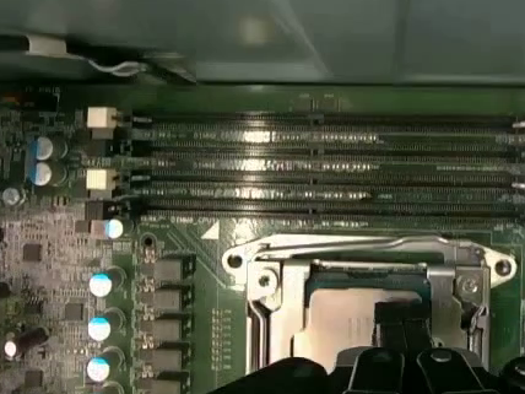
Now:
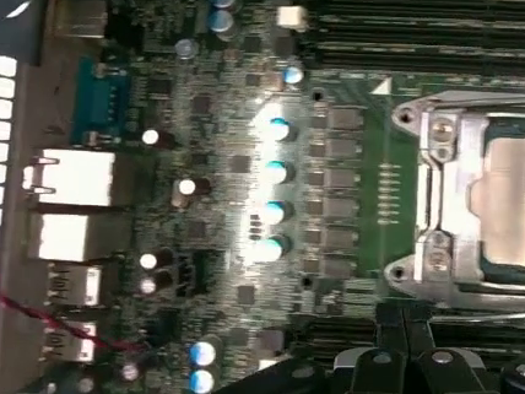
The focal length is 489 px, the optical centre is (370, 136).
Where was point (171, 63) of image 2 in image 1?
[1, 210]
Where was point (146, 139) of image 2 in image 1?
out of view
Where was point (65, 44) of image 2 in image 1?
out of view
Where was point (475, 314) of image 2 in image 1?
out of view
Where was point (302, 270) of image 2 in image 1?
out of view
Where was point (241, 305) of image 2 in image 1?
out of view
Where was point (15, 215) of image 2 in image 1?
out of view
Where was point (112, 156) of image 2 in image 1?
out of view
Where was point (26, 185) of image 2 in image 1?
out of view
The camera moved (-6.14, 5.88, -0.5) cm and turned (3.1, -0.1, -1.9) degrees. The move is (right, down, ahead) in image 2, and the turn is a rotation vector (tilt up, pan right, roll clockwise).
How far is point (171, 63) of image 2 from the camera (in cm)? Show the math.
In image 1: (1, 210)
Lens distortion: too large to triangulate
Depth ~ 17.8 cm
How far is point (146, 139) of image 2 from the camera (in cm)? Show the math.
In image 1: out of view, so can't triangulate
Depth ~ 16.5 cm
